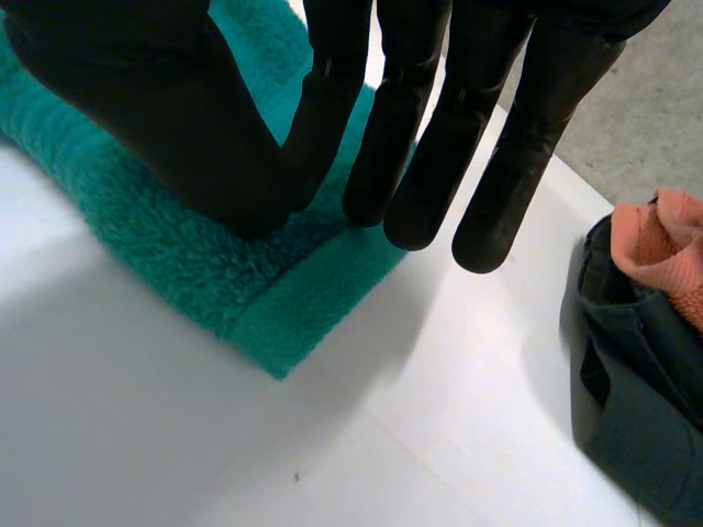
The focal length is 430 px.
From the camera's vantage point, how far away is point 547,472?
0.515ft

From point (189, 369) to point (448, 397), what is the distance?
0.299 feet

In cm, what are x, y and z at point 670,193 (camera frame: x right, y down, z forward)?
(22.8, -4.7, 30.3)

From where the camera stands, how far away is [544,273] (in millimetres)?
274

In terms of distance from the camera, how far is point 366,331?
0.154 metres

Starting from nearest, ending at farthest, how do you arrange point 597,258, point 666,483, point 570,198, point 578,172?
1. point 666,483
2. point 597,258
3. point 570,198
4. point 578,172

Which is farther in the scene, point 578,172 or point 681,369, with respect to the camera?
point 578,172

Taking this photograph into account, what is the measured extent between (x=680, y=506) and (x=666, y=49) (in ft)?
1.679

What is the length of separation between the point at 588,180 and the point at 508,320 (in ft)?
1.471

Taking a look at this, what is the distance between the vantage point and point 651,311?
0.181 meters

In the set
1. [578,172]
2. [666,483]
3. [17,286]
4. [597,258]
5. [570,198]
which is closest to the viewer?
[17,286]

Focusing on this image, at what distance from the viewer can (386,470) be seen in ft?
0.400

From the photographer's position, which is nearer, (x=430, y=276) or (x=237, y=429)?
(x=237, y=429)

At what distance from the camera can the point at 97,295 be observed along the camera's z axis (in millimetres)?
109

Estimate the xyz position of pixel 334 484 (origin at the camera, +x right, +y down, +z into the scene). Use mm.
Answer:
(-3, 58, 111)

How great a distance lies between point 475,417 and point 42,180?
0.518 ft

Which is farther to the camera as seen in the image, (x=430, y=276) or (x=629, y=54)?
(x=629, y=54)

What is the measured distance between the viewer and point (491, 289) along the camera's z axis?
223mm

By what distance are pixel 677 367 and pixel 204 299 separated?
0.628 feet

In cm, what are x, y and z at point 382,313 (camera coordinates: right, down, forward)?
(1.3, 2.0, 16.5)

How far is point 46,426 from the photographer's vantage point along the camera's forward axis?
0.086 meters

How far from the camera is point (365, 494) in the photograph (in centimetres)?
11.4

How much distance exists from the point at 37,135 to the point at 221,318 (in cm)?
7.2
